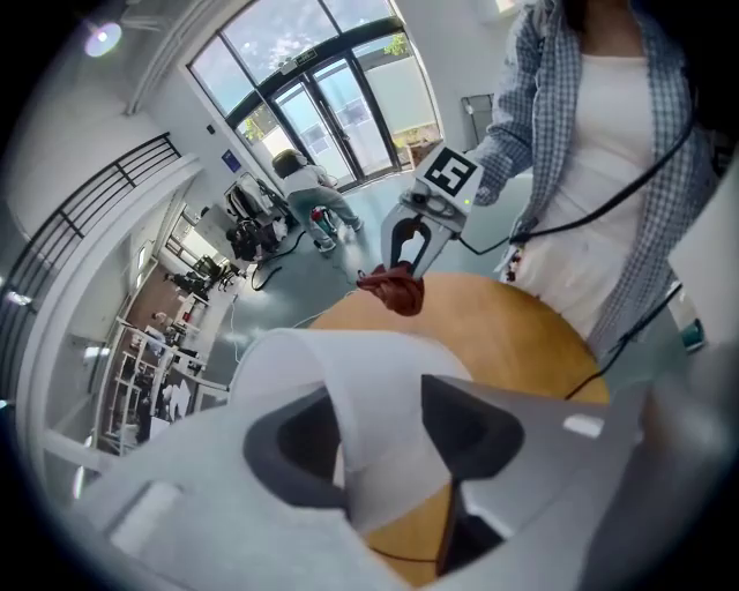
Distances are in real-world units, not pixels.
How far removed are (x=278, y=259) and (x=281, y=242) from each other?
1.731 ft

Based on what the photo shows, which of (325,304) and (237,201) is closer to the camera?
(325,304)

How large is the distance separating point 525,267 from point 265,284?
2.963 m

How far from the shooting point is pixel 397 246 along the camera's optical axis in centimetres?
25.7

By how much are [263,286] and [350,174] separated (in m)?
2.479

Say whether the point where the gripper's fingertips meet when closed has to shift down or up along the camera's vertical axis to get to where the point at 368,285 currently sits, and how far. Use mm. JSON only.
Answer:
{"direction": "up", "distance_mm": 65}

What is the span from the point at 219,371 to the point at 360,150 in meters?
4.119

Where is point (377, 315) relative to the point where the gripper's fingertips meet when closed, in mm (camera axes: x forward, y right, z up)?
(408, -1, -13)

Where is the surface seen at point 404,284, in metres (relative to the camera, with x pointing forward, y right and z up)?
(0.237, 0.041, 0.013)

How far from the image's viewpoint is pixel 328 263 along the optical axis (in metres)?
1.982

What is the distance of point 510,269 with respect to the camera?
406 millimetres

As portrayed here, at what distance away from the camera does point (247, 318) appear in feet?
7.177

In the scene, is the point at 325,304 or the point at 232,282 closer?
the point at 325,304

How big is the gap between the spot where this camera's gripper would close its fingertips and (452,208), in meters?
0.220

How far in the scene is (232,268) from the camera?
11.986ft

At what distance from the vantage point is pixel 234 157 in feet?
6.805

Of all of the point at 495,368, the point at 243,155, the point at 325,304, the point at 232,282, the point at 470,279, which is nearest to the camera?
the point at 495,368

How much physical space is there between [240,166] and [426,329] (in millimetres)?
3920

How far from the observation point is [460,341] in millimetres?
385

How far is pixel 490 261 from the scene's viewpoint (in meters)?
1.204

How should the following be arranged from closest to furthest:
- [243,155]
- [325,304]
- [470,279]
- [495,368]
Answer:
[495,368], [470,279], [325,304], [243,155]

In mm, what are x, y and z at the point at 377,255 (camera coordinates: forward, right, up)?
(1714, 22, 382)

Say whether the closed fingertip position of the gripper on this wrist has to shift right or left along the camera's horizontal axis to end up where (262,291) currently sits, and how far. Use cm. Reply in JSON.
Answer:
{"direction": "left", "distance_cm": 171.4}

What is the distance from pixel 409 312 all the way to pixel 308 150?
351.4 centimetres

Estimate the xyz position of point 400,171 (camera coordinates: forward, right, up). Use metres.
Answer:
(2.627, 0.438, 2.126)

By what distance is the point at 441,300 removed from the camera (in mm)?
461

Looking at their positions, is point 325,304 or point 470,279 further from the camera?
point 325,304
